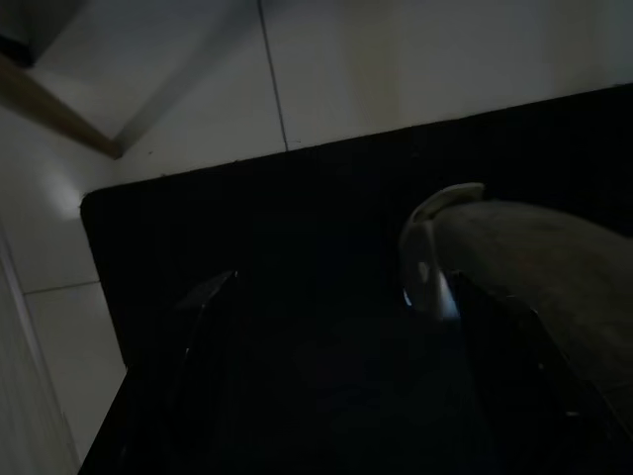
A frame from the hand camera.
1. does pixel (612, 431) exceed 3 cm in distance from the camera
yes
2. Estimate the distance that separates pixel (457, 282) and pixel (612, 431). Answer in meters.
0.053 m or so.
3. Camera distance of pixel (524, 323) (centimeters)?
I'd say 7.9 cm.
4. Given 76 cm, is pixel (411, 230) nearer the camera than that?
yes
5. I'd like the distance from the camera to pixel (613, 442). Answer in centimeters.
The depth is 6.2 cm.
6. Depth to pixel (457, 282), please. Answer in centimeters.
Its depth is about 11.1 cm.
